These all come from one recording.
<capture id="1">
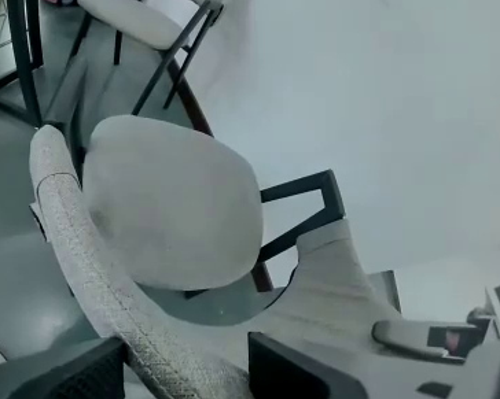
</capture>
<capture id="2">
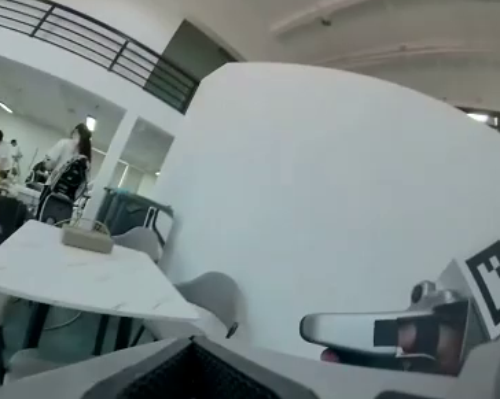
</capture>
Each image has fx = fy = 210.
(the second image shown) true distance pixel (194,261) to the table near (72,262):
1.395 m
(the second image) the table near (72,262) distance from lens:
0.527 m
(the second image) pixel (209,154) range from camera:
2.509 m
